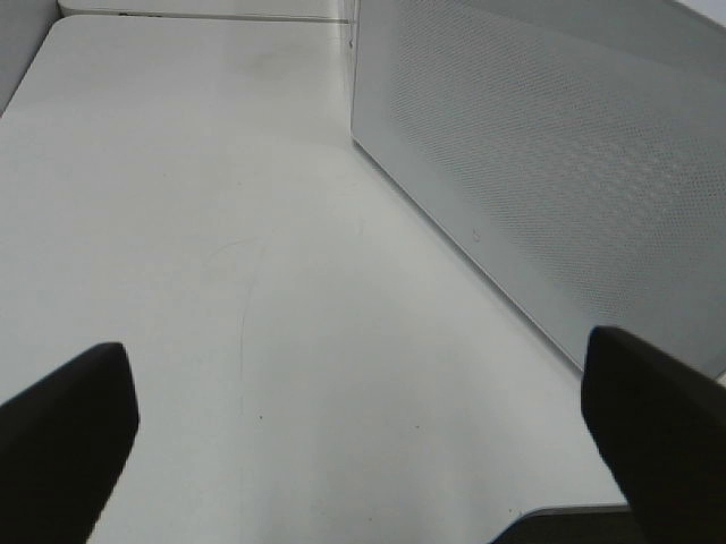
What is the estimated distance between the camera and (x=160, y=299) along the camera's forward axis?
429 mm

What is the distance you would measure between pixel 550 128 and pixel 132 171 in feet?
1.23

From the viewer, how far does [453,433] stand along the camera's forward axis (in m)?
0.37

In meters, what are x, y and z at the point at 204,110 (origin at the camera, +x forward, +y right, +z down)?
(0.586, -0.163, -0.143)

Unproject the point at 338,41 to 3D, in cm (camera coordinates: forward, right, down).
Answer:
(68.7, -2.7, -25.2)

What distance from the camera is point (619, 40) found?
0.899 ft

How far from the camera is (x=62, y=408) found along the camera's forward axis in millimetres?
95

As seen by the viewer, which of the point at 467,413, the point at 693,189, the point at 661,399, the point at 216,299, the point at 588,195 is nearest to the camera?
the point at 661,399

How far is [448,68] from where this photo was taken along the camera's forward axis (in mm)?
391

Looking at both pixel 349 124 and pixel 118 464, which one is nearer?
pixel 118 464

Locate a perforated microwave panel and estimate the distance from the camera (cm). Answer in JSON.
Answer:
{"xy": [545, 149], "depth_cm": 34.3}

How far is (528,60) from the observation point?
32.8 centimetres

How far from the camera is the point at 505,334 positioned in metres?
0.42

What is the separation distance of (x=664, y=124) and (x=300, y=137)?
362mm

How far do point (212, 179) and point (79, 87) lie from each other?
213mm

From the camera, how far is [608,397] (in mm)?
112

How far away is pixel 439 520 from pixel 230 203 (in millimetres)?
307

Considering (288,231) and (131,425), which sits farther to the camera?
(288,231)
